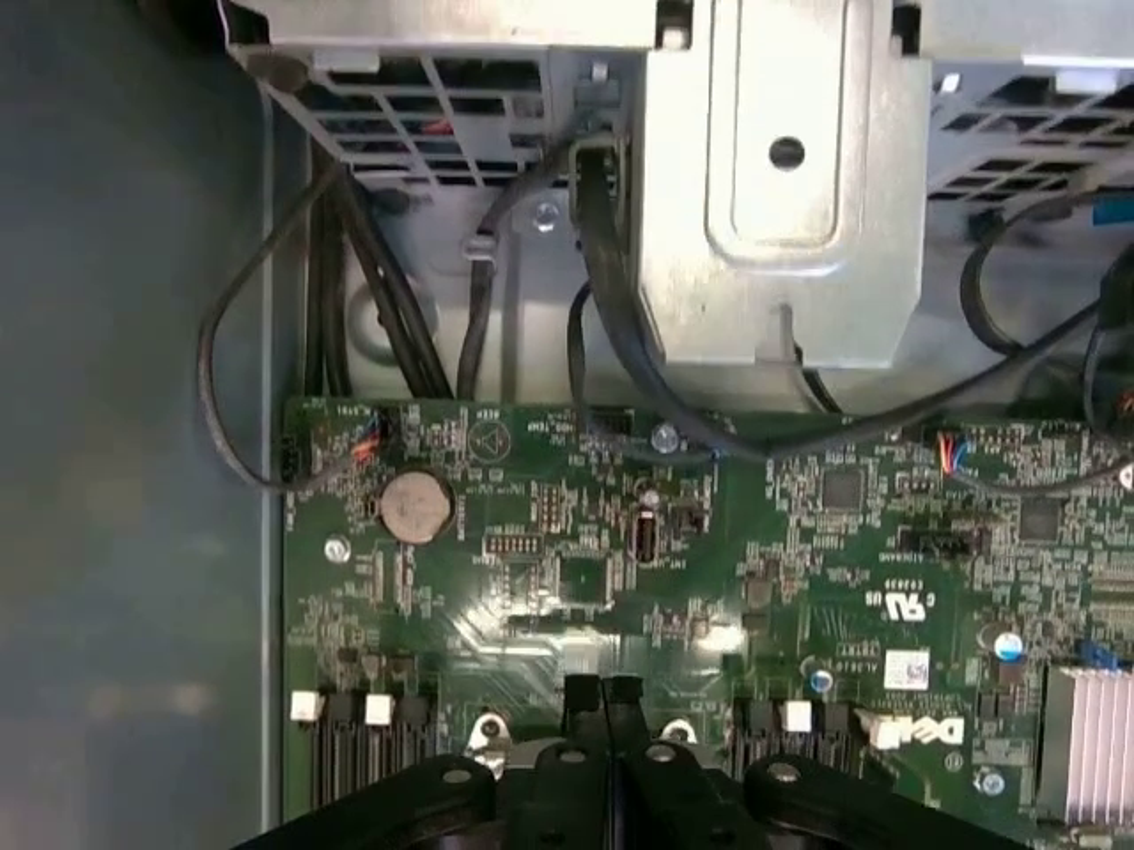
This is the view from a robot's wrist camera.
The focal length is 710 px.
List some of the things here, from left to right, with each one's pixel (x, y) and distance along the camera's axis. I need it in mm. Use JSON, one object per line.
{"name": "black cable", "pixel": [332, 250], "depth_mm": 214}
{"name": "metal screw", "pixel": [337, 549], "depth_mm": 204}
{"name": "black cable", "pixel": [353, 215], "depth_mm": 204}
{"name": "green circuit board", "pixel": [482, 558], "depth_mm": 205}
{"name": "black cable", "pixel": [543, 174], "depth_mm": 180}
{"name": "metal screw", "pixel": [546, 215], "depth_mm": 209}
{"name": "black cable", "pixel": [589, 424], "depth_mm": 201}
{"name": "black cable", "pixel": [619, 316], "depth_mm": 131}
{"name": "metal screw", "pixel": [665, 438], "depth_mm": 201}
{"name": "metal screw", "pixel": [784, 772], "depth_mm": 106}
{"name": "black cable", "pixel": [812, 379], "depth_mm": 205}
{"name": "perforated metal drive cage", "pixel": [824, 163], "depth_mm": 117}
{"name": "black cable", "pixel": [975, 310], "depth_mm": 187}
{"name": "metal screw", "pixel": [989, 783], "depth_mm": 206}
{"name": "silver heat sink", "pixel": [1087, 771], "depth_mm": 197}

